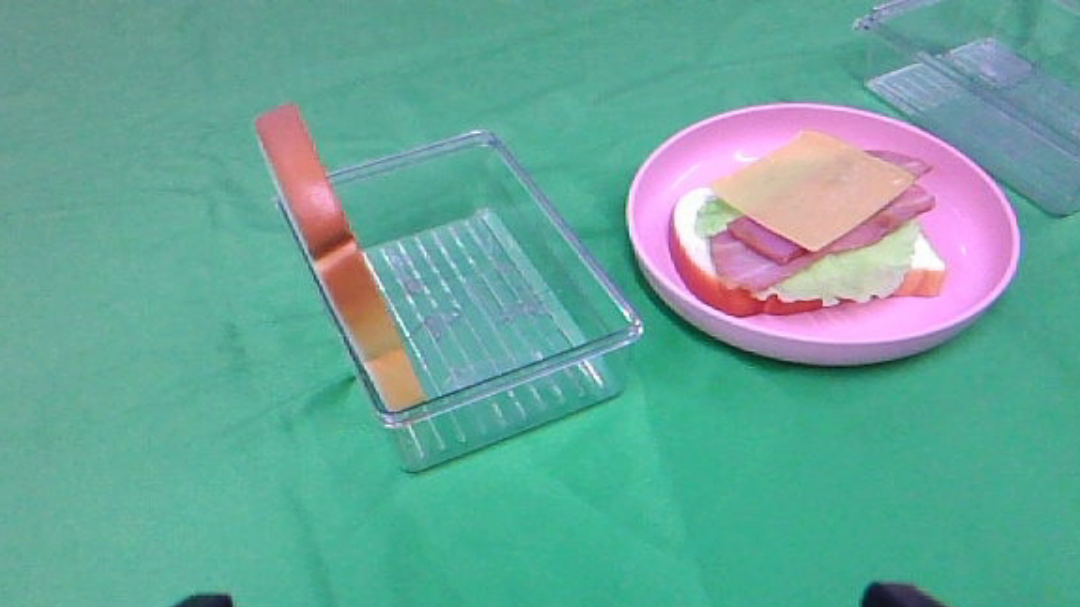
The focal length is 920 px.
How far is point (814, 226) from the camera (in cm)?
49.7
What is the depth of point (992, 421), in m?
0.456
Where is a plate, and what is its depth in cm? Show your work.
Location: (972, 230)
Endpoints: (626, 215), (1018, 254)
Apparent size = sqrt((1018 - 626)^2 + (254 - 215)^2) = 394 px
Real size ≈ 20.8 cm
Depth = focal length * real size / apparent size = 920 * 20.8 / 394 = 48.6 cm
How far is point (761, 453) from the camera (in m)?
0.448
